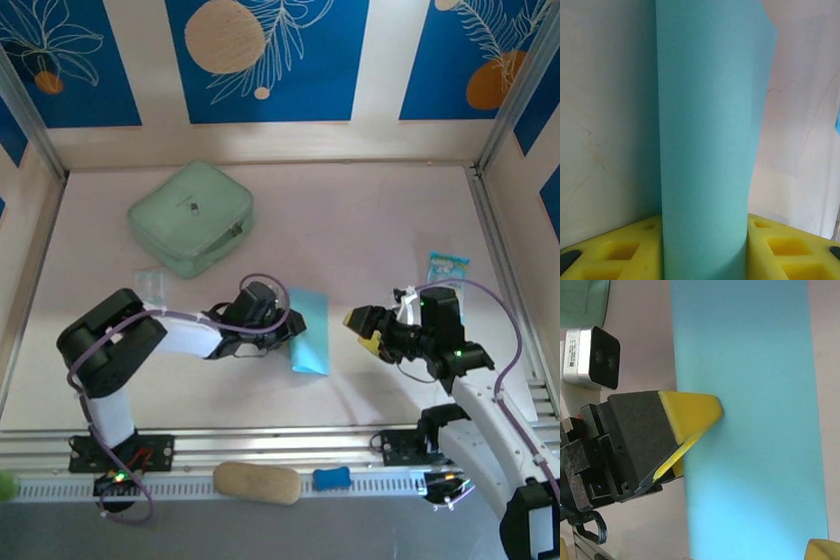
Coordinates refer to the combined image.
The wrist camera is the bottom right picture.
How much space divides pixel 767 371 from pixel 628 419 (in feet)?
0.296

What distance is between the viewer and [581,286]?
389mm

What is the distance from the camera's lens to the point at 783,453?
20.0cm

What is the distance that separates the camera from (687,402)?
20.2 centimetres

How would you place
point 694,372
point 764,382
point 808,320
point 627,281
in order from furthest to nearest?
point 627,281
point 694,372
point 764,382
point 808,320

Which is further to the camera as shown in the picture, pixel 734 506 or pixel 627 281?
pixel 627 281

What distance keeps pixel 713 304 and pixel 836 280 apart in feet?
0.313

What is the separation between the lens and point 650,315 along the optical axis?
1.084 feet

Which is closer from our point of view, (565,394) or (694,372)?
(565,394)

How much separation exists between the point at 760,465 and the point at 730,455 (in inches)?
0.92

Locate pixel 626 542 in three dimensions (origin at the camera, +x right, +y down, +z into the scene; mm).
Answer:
(-109, 181, 468)

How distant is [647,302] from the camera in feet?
1.091

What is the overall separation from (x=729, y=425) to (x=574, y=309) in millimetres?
290

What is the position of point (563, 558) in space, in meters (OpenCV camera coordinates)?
(-0.039, 0.039, 0.088)

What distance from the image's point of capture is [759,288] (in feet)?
0.679

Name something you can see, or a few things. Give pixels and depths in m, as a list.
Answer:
- sheet (750, 386): 0.215 m

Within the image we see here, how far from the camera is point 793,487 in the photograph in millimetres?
196

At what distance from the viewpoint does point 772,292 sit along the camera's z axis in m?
0.200
